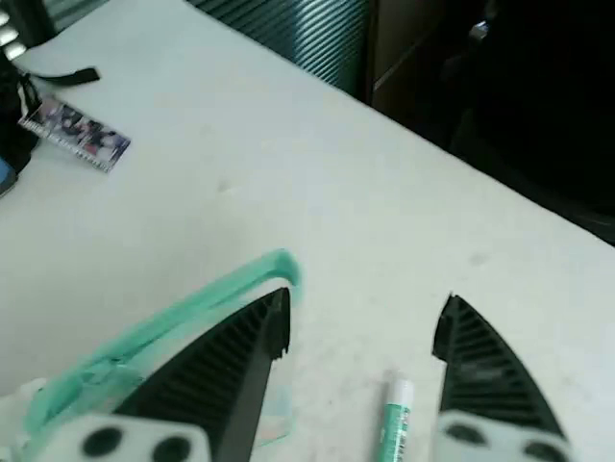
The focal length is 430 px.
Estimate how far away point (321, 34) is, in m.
0.999
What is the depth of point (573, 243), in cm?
44.9
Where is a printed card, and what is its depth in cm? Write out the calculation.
Position in the image: (74, 130)
Edges: (65, 148), (85, 115)
Size in the image = √((85 − 65)² + (148 − 115)²) = 39 px
True size ≈ 4.3 cm
Distance = focal length × true size / size in the image = 430 × 4.3 / 39 = 47.4 cm
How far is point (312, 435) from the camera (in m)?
0.349
